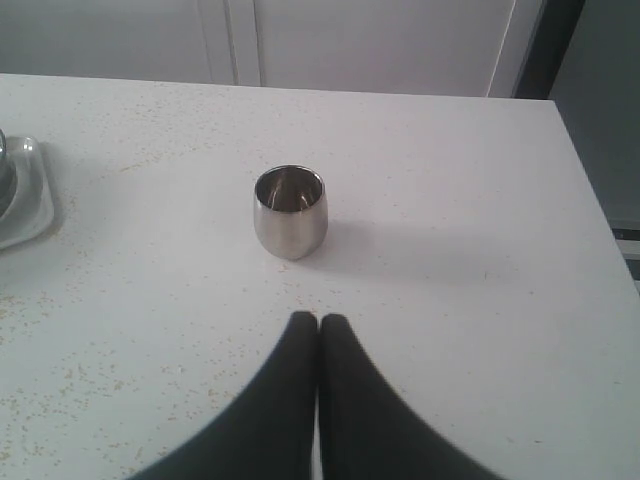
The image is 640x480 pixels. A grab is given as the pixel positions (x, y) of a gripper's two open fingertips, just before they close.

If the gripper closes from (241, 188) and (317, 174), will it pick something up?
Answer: No

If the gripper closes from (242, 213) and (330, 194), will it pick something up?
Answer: Yes

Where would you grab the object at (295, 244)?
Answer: [[244, 213], [335, 206]]

